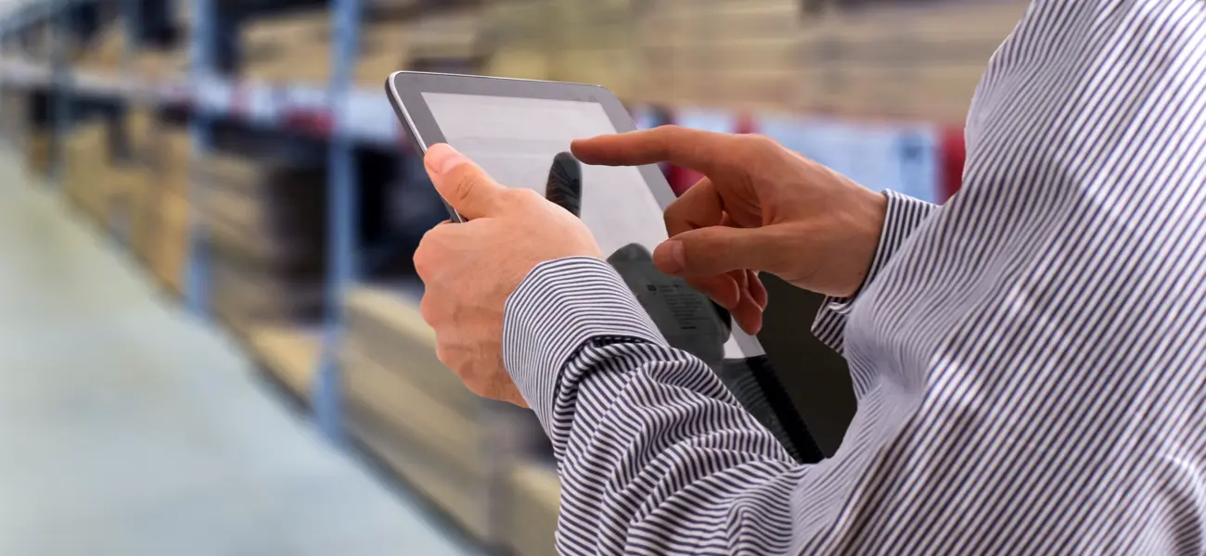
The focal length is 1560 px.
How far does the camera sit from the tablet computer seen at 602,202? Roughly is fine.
795mm

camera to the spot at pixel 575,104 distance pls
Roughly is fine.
822mm

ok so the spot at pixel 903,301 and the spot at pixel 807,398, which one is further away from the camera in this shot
the spot at pixel 807,398

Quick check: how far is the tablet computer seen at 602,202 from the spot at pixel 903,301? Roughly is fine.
257mm

